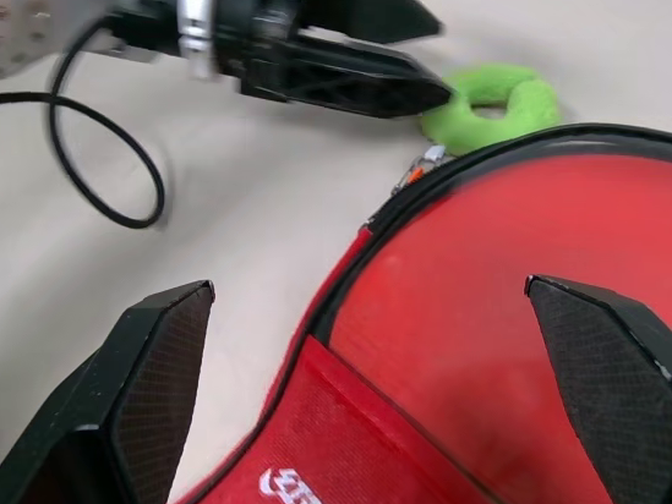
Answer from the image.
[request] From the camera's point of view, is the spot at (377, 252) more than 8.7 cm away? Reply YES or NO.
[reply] YES.
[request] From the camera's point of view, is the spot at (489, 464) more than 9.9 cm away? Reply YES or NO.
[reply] YES.
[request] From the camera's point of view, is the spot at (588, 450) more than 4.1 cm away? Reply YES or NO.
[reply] YES.
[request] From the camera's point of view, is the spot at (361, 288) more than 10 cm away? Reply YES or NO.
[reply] YES.
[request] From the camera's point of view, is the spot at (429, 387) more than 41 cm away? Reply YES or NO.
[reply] NO.
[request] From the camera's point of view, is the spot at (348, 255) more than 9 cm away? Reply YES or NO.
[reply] YES.
